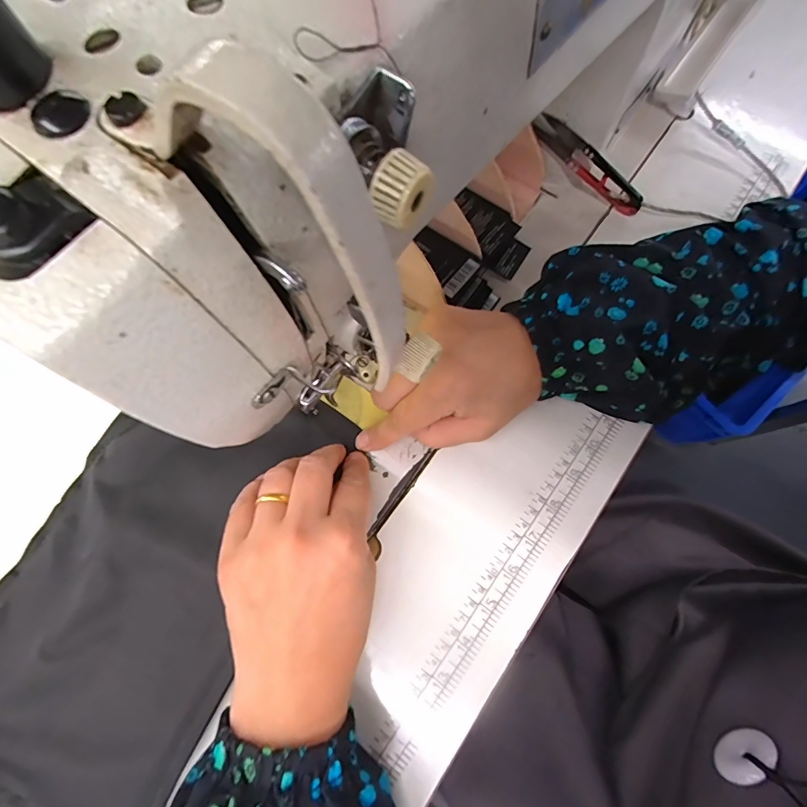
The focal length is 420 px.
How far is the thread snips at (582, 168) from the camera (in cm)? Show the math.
Opposite edges: (537, 116), (638, 211)
Real size ≈ 10.4 cm
Apparent size = √((638 − 537)² + (211 − 116)²) = 139 px
Depth = focal length × real size ÷ apparent size = 420 × 10.4 ÷ 139 = 31.4 cm
